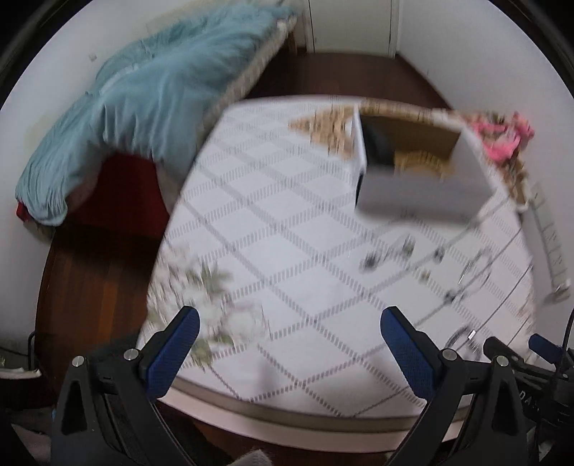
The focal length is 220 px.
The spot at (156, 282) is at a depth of 25.3 centimeters.
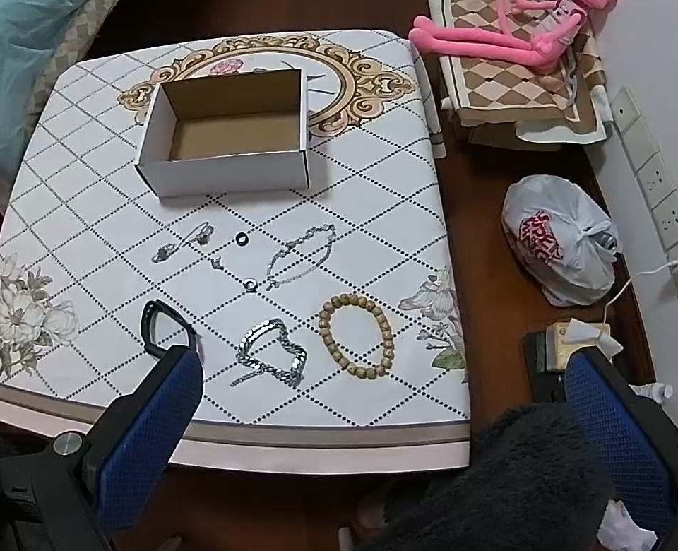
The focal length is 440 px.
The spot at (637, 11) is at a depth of 59.4 centimeters.
